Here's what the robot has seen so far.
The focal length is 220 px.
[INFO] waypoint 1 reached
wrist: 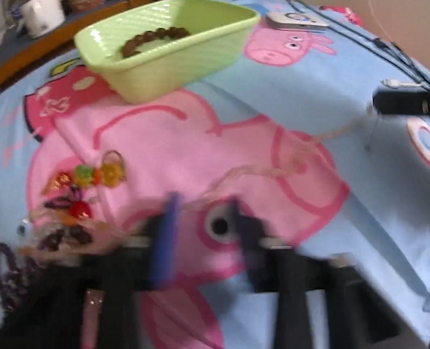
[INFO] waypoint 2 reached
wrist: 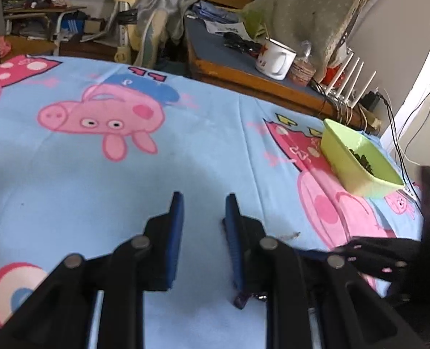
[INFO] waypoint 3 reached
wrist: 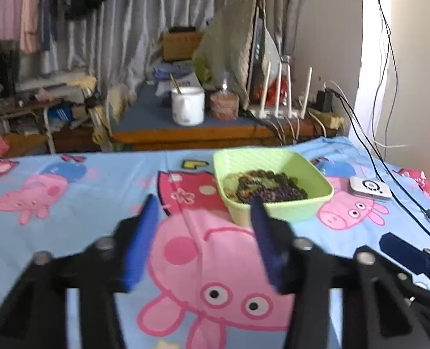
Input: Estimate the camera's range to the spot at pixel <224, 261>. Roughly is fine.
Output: 26 cm.
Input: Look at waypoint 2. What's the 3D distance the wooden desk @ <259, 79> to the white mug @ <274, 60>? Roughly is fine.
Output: 7 cm.
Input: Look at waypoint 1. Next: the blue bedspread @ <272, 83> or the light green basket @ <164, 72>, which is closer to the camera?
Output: The light green basket.
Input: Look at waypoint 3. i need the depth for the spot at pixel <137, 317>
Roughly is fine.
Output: 18 cm.
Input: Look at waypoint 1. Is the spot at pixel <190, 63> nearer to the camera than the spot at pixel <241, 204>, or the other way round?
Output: The spot at pixel <241, 204>.
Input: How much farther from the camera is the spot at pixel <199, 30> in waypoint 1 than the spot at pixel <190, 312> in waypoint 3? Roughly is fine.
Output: 5 cm.
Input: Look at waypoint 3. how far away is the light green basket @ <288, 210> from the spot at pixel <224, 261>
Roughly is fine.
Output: 11 cm.
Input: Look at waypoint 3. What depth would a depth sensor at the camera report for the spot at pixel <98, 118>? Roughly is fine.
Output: 108 cm.
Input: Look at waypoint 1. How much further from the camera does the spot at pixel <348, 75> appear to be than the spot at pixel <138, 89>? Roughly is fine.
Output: 4 cm.
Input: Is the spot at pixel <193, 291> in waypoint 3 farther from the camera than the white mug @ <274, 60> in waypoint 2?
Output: No.
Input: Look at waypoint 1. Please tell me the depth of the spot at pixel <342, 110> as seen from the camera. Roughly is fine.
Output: 17 cm.
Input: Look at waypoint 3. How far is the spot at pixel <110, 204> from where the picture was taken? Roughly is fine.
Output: 34 cm.
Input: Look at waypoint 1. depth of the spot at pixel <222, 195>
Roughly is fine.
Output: 13 cm.
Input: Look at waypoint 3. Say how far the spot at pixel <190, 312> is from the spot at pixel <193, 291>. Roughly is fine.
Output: 3 cm.
